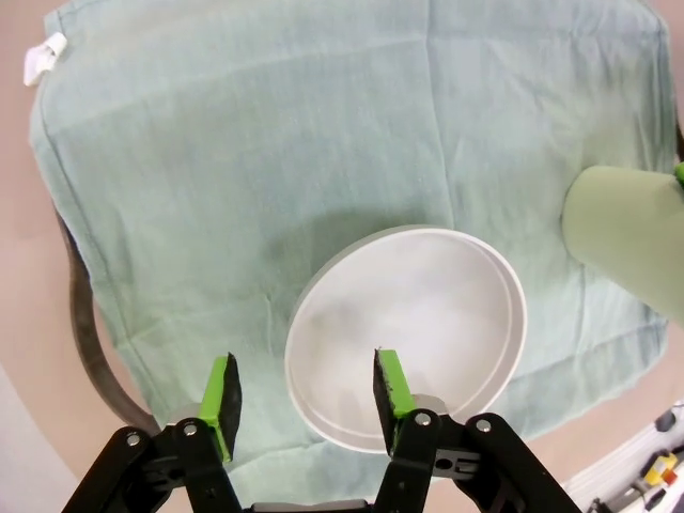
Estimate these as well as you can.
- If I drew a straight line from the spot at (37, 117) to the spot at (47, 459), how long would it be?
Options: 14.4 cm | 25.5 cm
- 25.5 cm
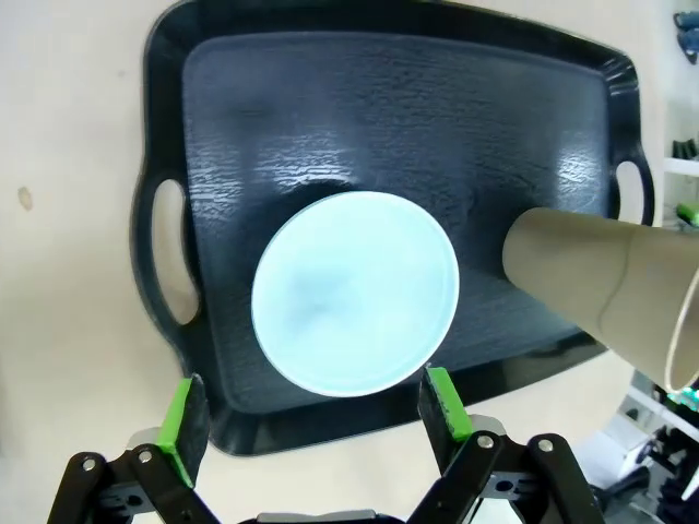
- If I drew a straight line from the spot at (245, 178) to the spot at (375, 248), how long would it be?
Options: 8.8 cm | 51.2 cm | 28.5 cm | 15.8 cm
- 8.8 cm
